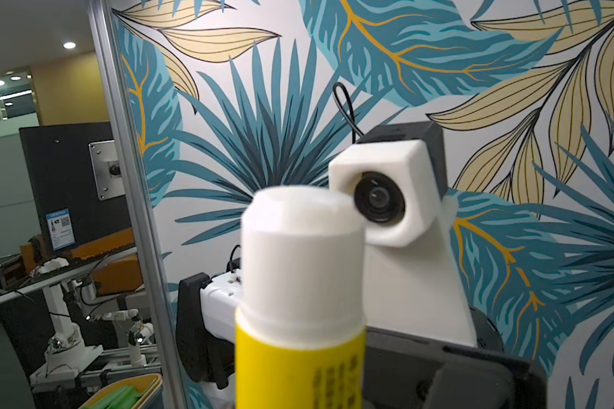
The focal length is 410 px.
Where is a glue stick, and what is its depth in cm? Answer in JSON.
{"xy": [300, 323], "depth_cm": 6.7}
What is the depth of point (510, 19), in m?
0.650
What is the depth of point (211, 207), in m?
0.756
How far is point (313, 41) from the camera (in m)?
0.689
